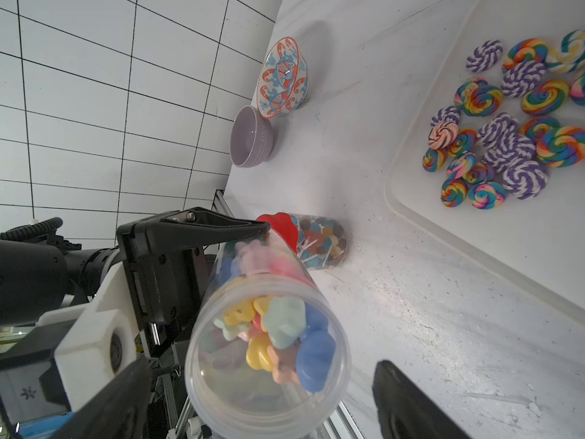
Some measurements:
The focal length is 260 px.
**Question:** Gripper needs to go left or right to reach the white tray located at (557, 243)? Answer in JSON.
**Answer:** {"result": "right"}

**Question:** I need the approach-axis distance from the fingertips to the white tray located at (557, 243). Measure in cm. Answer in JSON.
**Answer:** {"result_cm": 11.2}

